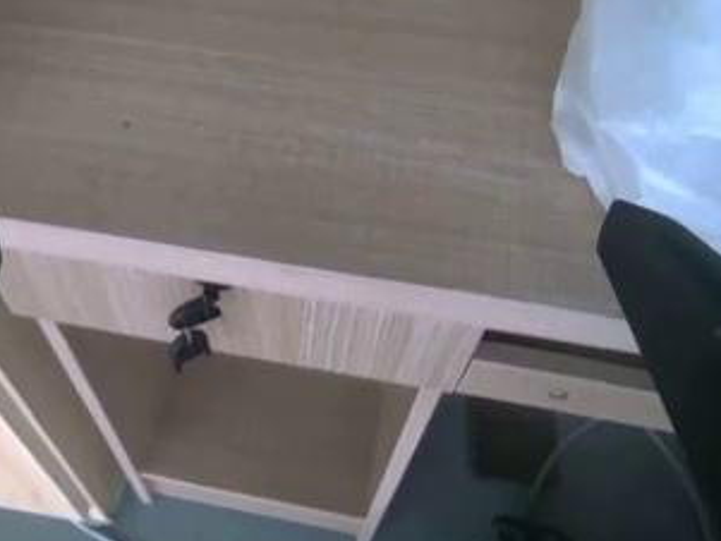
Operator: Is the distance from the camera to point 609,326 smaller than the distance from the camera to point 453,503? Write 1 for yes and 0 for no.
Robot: 1
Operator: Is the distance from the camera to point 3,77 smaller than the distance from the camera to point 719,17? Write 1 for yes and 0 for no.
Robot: 0
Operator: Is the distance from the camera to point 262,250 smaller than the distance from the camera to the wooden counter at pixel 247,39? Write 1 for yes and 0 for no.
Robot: 1
